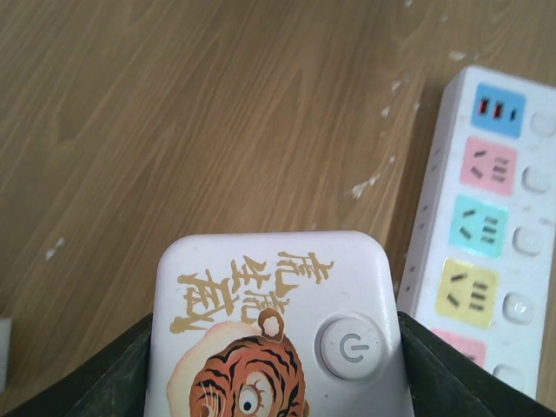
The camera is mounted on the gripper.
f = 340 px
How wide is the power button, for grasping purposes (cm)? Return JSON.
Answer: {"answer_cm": 1.4}
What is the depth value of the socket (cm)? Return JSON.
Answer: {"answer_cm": 21.0}
